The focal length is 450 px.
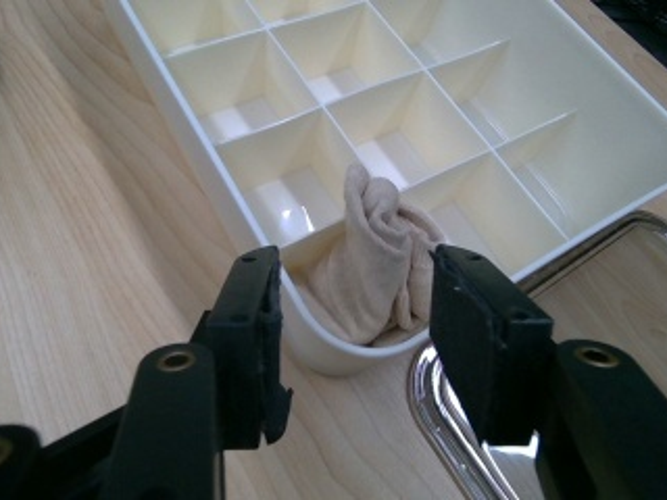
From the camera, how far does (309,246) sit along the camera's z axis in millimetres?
196

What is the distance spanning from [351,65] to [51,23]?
0.19 m

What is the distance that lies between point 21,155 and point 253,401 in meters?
0.24

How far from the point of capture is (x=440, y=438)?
20.7 centimetres

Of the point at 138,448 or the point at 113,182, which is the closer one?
the point at 138,448

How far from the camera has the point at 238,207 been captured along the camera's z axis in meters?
0.16

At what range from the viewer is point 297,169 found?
0.25m

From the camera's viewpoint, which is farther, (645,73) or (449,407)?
(645,73)

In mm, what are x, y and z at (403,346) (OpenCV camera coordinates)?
(22, 31, 143)

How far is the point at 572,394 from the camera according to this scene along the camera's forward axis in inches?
2.54

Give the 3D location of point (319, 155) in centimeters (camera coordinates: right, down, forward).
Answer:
(-0.8, -5.1, 24.3)

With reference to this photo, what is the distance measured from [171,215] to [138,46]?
8.1cm

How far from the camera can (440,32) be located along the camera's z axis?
11.77 inches

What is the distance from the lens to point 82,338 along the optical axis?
0.659 feet

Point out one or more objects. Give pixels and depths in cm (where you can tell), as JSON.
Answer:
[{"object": "small beige rolled cloth", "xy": [376, 259], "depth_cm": 18.1}, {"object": "white divided tray", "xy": [221, 157]}]

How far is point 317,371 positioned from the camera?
0.678ft

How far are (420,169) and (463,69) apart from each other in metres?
0.06

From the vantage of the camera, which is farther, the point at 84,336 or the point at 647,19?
the point at 647,19
